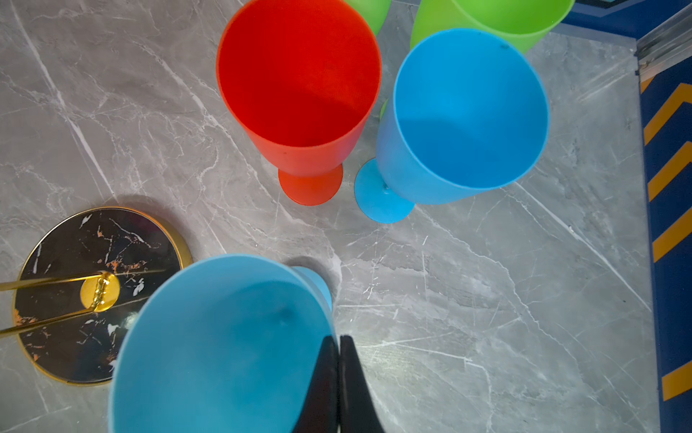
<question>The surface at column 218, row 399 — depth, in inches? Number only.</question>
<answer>4.5</answer>
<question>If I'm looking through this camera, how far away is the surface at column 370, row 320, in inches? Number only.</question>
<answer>10.4</answer>
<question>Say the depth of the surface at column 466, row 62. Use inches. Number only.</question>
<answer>5.9</answer>
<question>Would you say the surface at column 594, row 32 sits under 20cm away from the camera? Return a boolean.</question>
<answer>false</answer>
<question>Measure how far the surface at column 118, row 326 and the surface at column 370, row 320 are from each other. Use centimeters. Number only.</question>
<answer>24.6</answer>
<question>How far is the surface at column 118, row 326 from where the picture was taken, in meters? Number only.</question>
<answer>0.230</answer>
